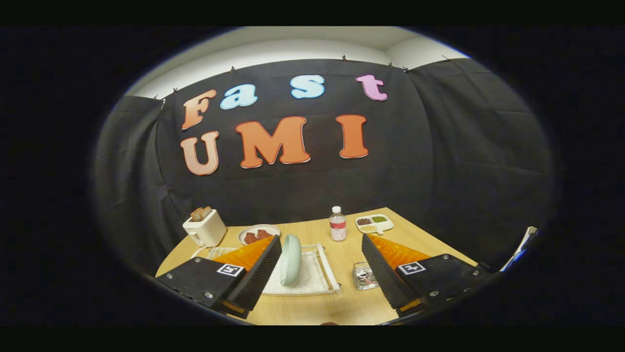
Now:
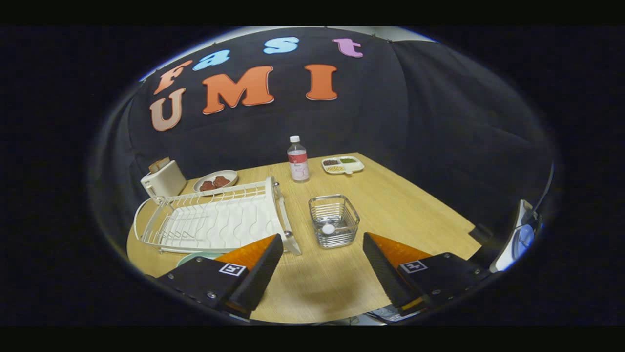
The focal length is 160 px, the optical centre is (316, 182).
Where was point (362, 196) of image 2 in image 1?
hidden
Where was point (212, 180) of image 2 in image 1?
[254, 232]
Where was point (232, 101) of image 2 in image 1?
[270, 158]
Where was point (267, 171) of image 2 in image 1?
[306, 227]
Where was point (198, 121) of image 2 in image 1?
[236, 172]
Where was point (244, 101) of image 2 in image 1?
[282, 159]
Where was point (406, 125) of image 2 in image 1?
[431, 173]
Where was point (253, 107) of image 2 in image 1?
[290, 165]
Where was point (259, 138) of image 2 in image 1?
[297, 195]
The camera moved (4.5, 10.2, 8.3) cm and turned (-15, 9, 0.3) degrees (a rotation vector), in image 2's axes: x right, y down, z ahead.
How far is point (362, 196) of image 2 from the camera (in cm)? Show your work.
In image 1: hidden, so can't triangulate
Estimated depth: about 46.4 cm
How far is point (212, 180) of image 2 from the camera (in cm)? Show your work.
In image 1: (254, 232)
Lens distortion: too large to triangulate
Estimated depth: about 59.4 cm
